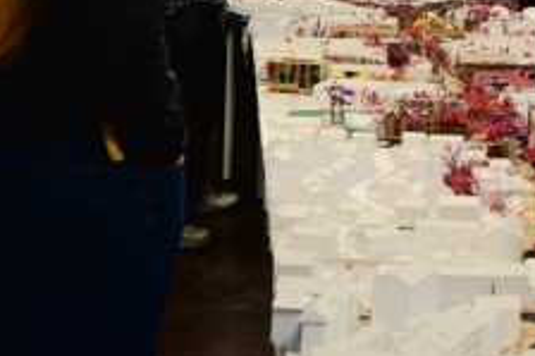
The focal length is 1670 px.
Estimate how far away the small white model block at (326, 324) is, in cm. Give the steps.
Edges: (330, 290), (330, 343)
Actual span ≈ 7.4 cm
Span in the image = 343 - 290 = 53 px
Distance = focal length * actual span / span in the image = 1670 * 7.4 / 53 = 233.2 cm
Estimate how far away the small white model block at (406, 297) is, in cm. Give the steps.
Edges: (372, 297), (441, 297)
Actual span ≈ 9.6 cm
Span in the image = 441 - 372 = 69 px
Distance = focal length * actual span / span in the image = 1670 * 9.6 / 69 = 232.3 cm
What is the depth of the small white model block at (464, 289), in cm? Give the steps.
Edges: (440, 285), (495, 286)
Actual span ≈ 8.0 cm
Span in the image = sqrt((495 - 440)^2 + (286 - 285)^2) = 55 px
Distance = focal length * actual span / span in the image = 1670 * 8.0 / 55 = 242.9 cm
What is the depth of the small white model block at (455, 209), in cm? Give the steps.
Edges: (433, 210), (482, 210)
Actual span ≈ 8.3 cm
Span in the image = 482 - 433 = 49 px
Distance = focal length * actual span / span in the image = 1670 * 8.3 / 49 = 282.9 cm
